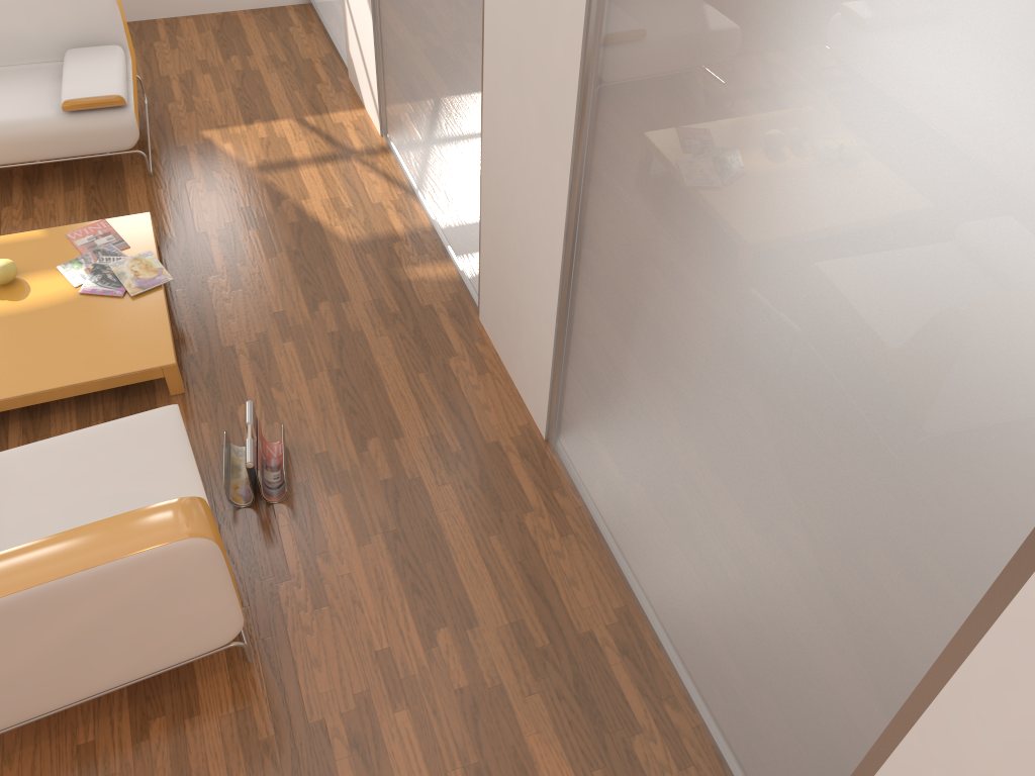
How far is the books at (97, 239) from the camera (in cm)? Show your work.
Endpoints: (66, 234), (129, 247)
True size: about 26.6 cm
Size in pixels = sqrt((129 - 66)^2 + (247 - 234)^2) = 64 px
Focal length: about 900 px
Depth = focal length * true size / size in pixels = 900 * 26.6 / 64 = 374.1 cm
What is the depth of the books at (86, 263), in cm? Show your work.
Endpoints: (66, 278), (115, 244)
True size: about 23.7 cm
Size in pixels = sqrt((115 - 66)^2 + (278 - 244)^2) = 60 px
Depth = focal length * true size / size in pixels = 900 * 23.7 / 60 = 355.5 cm
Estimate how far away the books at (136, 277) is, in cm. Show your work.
Endpoints: (109, 265), (171, 278)
True size: about 25.1 cm
Size in pixels = sqrt((171 - 109)^2 + (278 - 265)^2) = 63 px
Depth = focal length * true size / size in pixels = 900 * 25.1 / 63 = 358.6 cm
